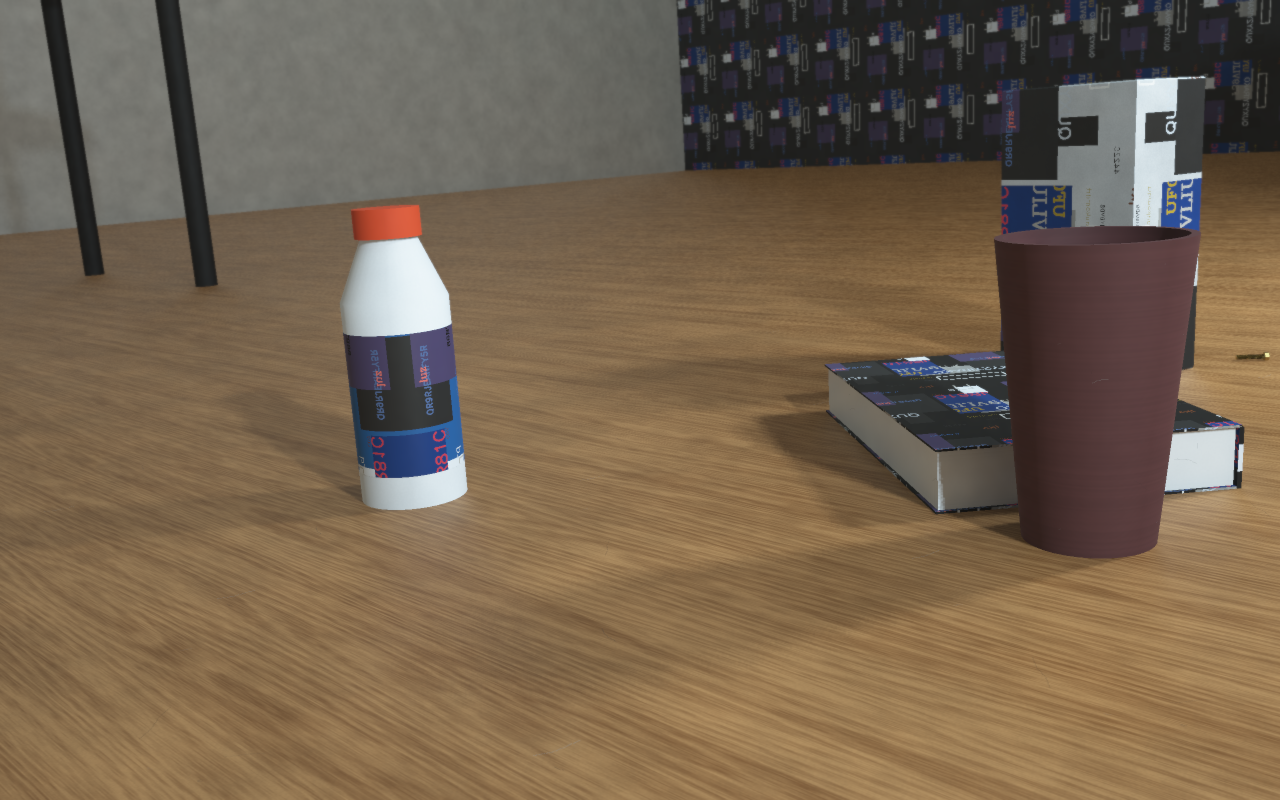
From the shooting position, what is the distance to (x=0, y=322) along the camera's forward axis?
1.308 meters

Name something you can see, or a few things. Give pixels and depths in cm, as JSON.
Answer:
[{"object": "cup", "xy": [1094, 379], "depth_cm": 40.7}]

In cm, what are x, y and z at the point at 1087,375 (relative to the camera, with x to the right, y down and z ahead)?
(15.3, -0.8, 40.7)

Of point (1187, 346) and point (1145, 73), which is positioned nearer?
point (1187, 346)

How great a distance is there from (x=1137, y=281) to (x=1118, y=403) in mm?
43

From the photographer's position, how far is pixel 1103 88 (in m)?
0.671

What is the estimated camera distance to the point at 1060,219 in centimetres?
71.1

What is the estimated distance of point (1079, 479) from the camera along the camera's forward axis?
42.0 centimetres

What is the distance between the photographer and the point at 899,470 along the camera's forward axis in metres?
0.537

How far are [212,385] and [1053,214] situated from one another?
586 millimetres

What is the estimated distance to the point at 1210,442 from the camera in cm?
49.0

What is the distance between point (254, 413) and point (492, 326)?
33.1 centimetres

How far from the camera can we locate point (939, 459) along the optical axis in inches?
18.96

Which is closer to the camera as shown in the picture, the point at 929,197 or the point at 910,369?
the point at 910,369

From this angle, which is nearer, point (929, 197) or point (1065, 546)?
point (1065, 546)

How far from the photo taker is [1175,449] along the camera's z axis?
1.606 feet

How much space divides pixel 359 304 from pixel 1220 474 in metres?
0.371

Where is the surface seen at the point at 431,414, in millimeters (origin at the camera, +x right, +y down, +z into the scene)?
(-93, 6, 531)
